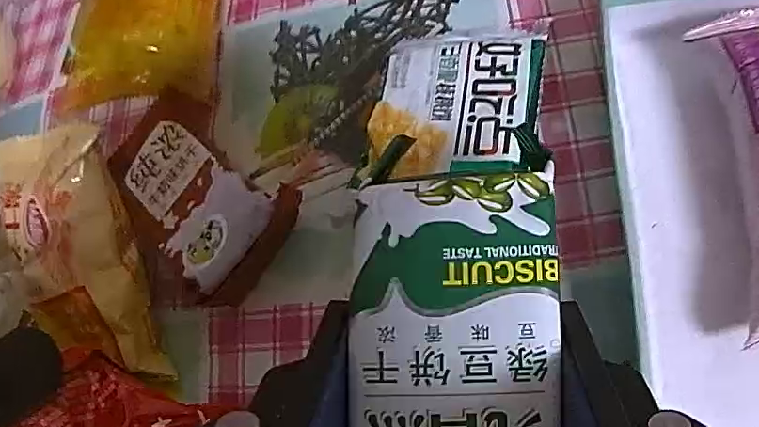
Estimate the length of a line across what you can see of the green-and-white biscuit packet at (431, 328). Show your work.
True size ≈ 3.8 cm
Opposite edges: (351, 329), (558, 327)
Size in the image = √((558 − 351)² + (329 − 327)²) = 207 px
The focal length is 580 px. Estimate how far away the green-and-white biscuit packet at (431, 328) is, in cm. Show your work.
Depth = focal length × true size / size in the image = 580 × 3.8 / 207 = 10.6 cm
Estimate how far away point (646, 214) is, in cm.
17.2
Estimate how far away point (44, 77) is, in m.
0.27
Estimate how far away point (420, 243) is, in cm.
10.7
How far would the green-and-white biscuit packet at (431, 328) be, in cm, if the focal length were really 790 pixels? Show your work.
Depth = focal length × true size / size in the image = 790 × 3.8 / 207 = 14.5 cm
